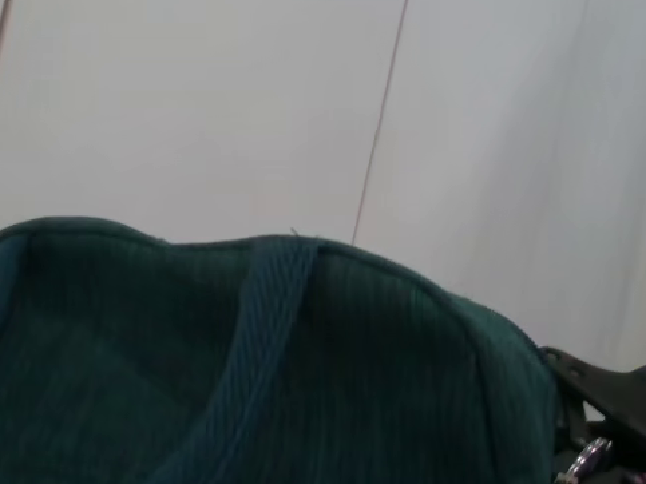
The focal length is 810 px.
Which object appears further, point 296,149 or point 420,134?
point 420,134

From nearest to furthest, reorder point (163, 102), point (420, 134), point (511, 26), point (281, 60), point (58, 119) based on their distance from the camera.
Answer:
point (58, 119) < point (163, 102) < point (281, 60) < point (420, 134) < point (511, 26)

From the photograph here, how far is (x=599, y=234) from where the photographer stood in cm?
115.1

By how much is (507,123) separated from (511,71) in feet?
0.185

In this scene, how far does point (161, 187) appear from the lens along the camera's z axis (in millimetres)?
567

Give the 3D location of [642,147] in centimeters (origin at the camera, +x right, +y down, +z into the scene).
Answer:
(46.6, -13.7, 123.0)

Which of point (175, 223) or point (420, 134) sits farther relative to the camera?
point (420, 134)

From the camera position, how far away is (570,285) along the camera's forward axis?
109.8cm

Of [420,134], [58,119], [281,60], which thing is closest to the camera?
[58,119]

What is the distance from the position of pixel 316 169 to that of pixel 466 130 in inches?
9.32

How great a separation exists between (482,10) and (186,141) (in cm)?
41.5

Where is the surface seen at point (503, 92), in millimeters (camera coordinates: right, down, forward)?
(196, -163, 909)

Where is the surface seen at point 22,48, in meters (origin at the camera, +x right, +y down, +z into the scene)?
(-0.177, -0.114, 0.479)

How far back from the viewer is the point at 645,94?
1211 millimetres

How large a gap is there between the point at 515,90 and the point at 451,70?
135mm

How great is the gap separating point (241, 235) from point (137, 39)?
0.559 ft

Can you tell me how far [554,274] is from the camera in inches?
41.69

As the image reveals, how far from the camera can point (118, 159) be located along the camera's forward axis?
0.537 meters

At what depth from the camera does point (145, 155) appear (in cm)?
55.3

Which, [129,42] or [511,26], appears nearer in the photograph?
[129,42]

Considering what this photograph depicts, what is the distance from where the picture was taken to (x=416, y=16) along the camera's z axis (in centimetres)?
77.3

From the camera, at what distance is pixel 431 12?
79.0 centimetres

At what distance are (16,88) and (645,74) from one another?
3.202ft
